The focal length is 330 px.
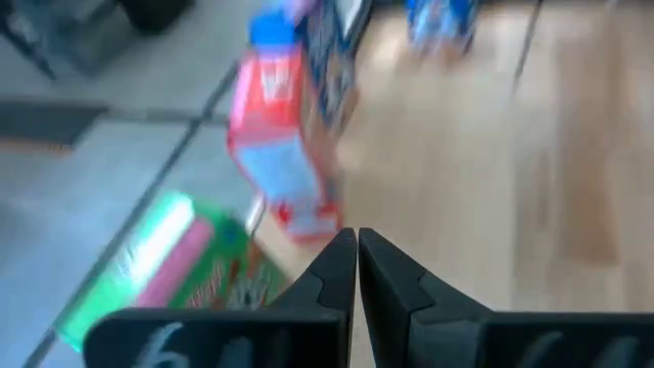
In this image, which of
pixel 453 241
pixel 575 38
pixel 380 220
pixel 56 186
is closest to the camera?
pixel 453 241

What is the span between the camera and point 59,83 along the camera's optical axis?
2994mm

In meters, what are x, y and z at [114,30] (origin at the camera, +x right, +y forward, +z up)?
(-2.267, 3.463, 1.660)

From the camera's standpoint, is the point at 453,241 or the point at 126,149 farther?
the point at 126,149

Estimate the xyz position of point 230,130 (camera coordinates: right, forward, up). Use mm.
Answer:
(-50, 168, 29)

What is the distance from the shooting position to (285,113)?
16.8 cm

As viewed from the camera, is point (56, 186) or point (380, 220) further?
point (56, 186)

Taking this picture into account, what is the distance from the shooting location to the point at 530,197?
0.934 ft

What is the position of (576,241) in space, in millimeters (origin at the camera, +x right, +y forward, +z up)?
(192, 254, -42)

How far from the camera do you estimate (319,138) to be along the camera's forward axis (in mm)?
217

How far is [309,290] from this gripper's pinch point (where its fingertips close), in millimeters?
48

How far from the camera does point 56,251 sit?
5.538 feet

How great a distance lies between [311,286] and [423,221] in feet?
0.64

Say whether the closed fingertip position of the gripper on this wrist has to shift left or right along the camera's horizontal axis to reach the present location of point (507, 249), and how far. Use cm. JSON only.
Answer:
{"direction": "right", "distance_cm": 10.9}

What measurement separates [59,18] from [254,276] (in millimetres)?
3756

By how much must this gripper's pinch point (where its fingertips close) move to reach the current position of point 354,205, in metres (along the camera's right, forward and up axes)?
(0.010, 0.161, 0.004)

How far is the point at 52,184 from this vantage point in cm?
207.3

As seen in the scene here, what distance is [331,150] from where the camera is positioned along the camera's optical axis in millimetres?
257

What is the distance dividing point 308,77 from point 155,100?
2566 mm

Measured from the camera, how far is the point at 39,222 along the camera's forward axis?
1876 millimetres

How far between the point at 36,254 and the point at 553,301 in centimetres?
227.5

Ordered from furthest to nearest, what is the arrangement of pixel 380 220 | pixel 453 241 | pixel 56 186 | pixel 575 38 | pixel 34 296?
pixel 56 186 → pixel 34 296 → pixel 575 38 → pixel 380 220 → pixel 453 241

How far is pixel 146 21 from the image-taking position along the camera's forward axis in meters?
2.97

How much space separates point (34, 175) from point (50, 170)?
0.13 meters

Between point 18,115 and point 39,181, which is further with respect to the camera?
point 18,115

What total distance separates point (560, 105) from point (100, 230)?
2.00 meters

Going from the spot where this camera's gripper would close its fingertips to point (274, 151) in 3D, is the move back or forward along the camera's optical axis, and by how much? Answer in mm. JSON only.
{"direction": "forward", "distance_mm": 61}
